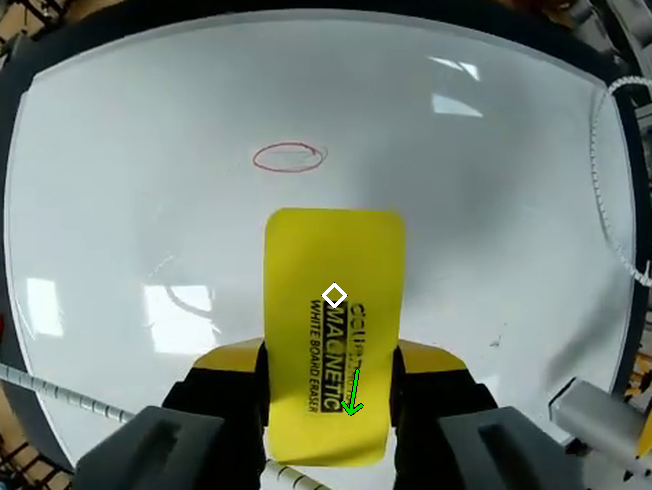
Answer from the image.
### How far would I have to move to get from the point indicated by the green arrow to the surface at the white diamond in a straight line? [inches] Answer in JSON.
{"answer_in": 1.7}

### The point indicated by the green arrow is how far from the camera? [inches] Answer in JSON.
{"answer_in": 3.5}

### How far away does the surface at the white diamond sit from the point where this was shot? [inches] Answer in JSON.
{"answer_in": 3.6}

